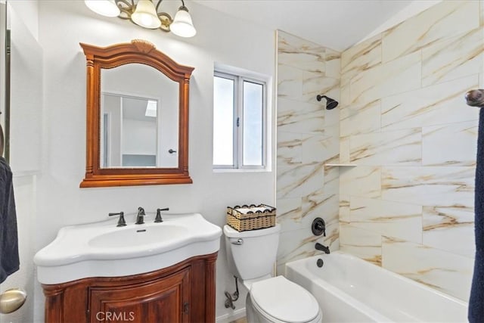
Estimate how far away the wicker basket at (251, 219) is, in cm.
164.2
